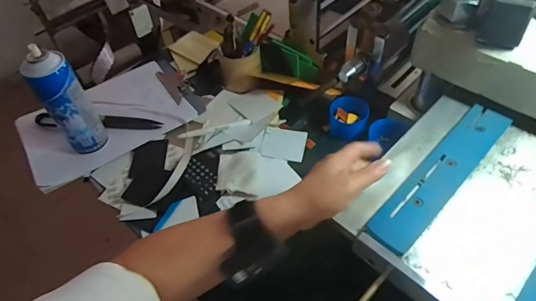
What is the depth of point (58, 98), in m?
0.616
